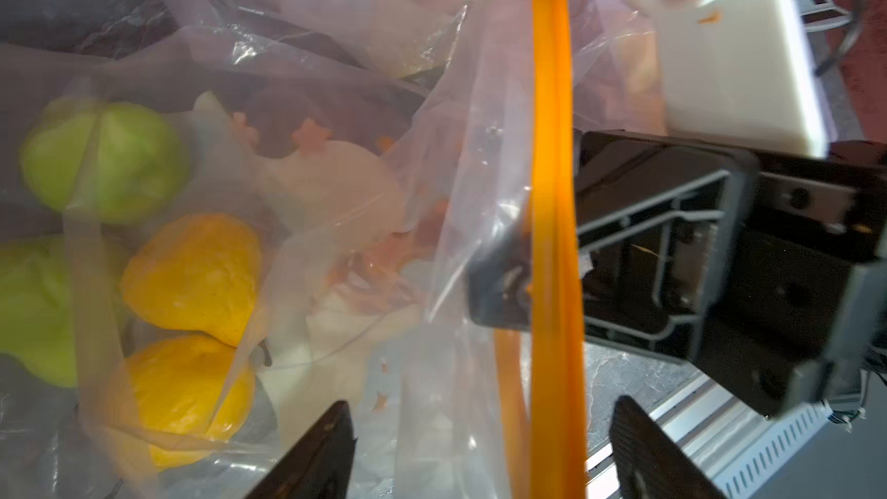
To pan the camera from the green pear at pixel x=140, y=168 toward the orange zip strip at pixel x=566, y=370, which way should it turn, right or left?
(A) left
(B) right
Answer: B
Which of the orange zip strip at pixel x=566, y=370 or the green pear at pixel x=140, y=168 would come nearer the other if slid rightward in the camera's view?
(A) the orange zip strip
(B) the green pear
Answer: B
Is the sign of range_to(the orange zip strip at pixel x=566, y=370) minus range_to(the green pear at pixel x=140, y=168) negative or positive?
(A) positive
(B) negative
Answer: B
